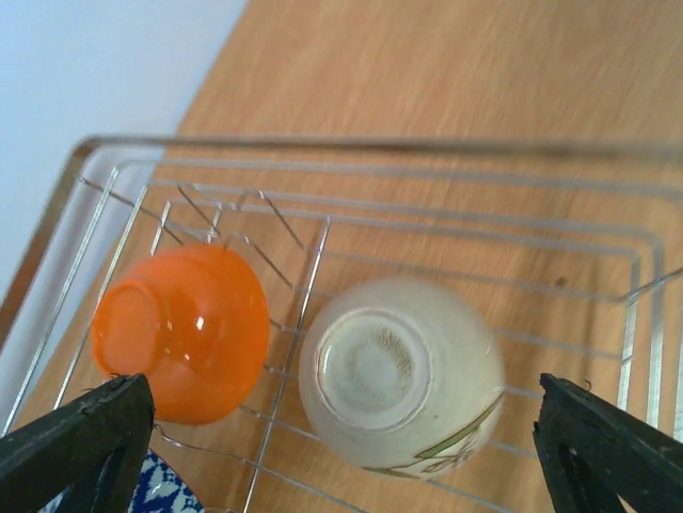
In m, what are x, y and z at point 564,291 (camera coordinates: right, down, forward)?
(0.140, 0.023, 0.258)

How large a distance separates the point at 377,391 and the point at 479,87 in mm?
254

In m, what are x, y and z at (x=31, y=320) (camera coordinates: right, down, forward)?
(-0.293, 0.064, 0.395)

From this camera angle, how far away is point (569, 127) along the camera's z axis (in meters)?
0.290

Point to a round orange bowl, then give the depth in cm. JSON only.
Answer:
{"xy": [183, 332], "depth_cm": 22.0}

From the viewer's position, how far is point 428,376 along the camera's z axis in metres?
0.188

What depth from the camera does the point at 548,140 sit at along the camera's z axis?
0.959ft

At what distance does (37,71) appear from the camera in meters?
0.334

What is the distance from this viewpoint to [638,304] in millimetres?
241

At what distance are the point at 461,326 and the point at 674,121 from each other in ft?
0.672

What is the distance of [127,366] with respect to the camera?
21.8 cm

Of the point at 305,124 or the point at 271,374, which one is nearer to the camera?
the point at 271,374

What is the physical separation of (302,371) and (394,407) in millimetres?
56

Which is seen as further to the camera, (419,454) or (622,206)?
(622,206)

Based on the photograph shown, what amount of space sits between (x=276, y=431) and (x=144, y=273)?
0.485 feet

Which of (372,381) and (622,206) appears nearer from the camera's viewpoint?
(372,381)

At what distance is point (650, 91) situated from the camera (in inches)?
10.89

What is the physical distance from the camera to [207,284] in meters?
0.235
